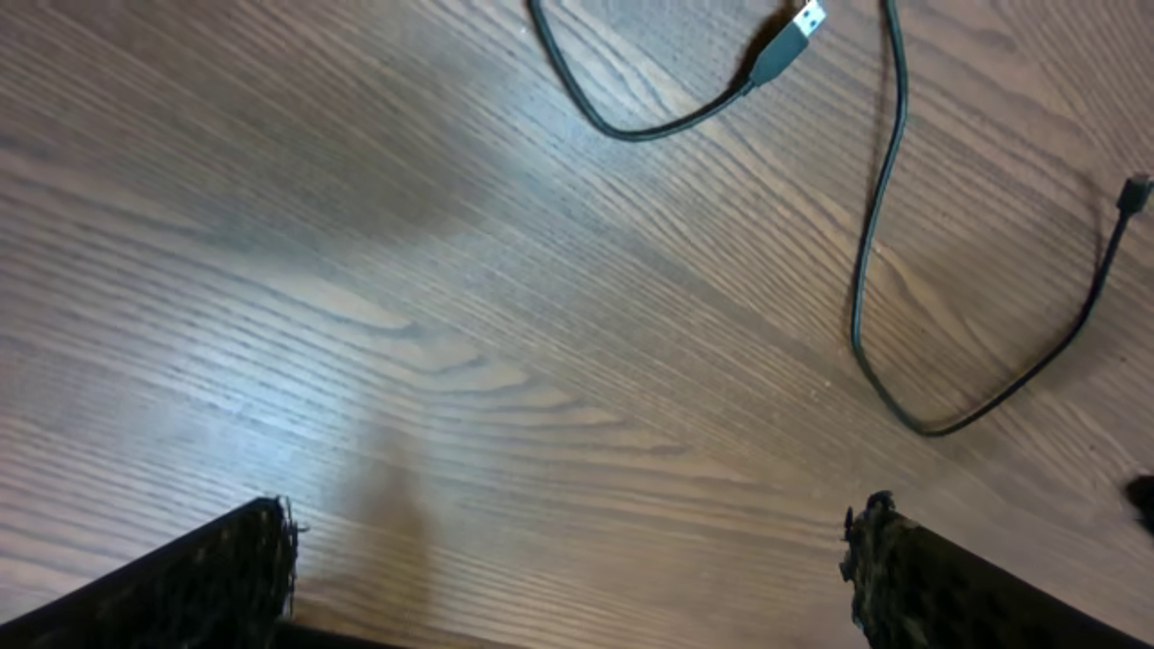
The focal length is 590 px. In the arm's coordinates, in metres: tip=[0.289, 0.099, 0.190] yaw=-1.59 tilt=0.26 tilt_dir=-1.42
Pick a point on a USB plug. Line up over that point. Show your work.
USB plug: pixel (787, 45)
Going straight down, the gripper lands at: (467, 229)
Error right in the image ~ 0.149 m
Error up in the image ~ 0.081 m
Image right, in the arm's axes = (cos(yaw), sin(yaw)) = (cos(-1.59), sin(-1.59)) = (-0.019, -1.000)
Image up, in the arm's axes = (-sin(yaw), cos(yaw)) = (1.000, -0.019)
Move = error right * image right + error up * image up = 0.149 * (-0.019, -1.000) + 0.081 * (1.000, -0.019) = (0.078, -0.151) m
Target = tip + move = (0.289, 0.099) + (0.078, -0.151) = (0.367, -0.052) m
Distance to move = sqrt(0.078**2 + (-0.151)**2) = 0.170 m
Already lined up (within 0.02 m)? 0.170 >= 0.02, so no
